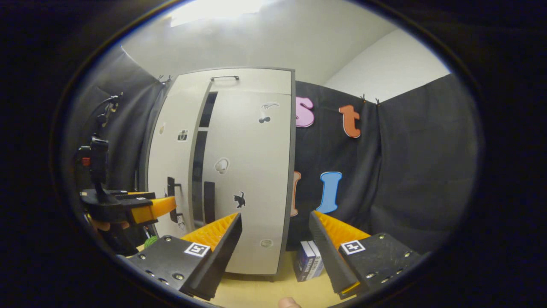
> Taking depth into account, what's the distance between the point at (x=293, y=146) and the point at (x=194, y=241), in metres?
0.359 m
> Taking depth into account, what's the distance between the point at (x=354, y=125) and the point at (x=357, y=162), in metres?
0.266 m
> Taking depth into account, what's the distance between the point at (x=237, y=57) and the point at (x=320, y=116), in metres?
1.264 m
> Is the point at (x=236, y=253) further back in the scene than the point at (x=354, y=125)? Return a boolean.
False
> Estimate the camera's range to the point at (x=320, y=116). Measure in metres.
0.730 m
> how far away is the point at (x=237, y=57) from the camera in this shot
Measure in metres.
1.113 m
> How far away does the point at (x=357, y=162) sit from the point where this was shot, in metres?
0.738 m
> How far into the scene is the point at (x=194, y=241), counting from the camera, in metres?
0.077 m
